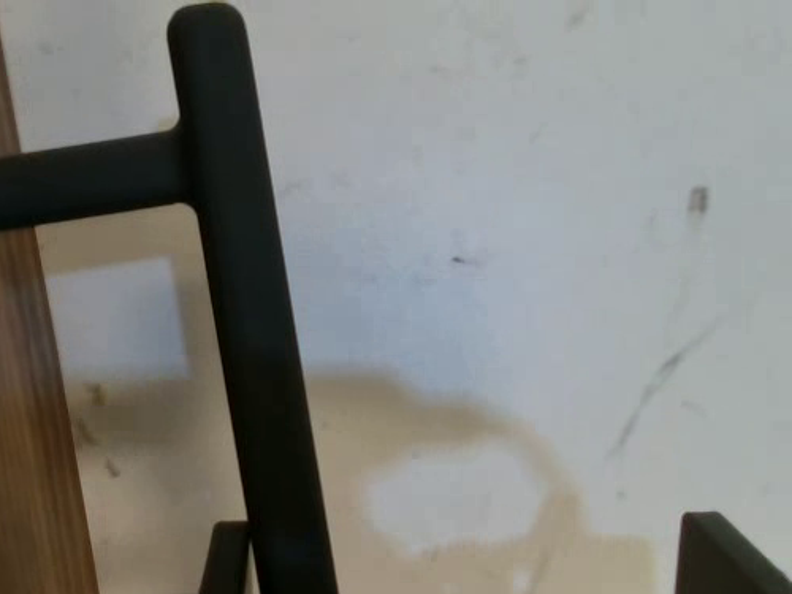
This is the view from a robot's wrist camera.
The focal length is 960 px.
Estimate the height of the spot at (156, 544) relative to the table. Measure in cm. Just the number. 0.0
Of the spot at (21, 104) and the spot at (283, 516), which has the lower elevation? spot at (21, 104)
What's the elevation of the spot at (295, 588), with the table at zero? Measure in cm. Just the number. 7.9
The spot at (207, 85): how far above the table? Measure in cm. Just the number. 8.5
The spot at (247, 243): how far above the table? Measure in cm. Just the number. 8.3
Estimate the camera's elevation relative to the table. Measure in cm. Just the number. 25.1
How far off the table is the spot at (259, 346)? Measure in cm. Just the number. 8.2
